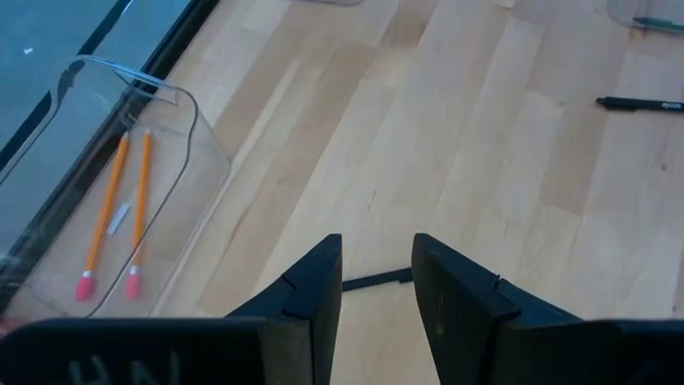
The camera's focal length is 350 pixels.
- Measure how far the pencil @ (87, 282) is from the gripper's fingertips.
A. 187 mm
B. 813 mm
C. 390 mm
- C.
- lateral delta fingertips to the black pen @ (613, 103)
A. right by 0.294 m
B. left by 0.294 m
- A.
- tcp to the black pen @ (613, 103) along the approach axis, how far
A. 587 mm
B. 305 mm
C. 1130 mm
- B.
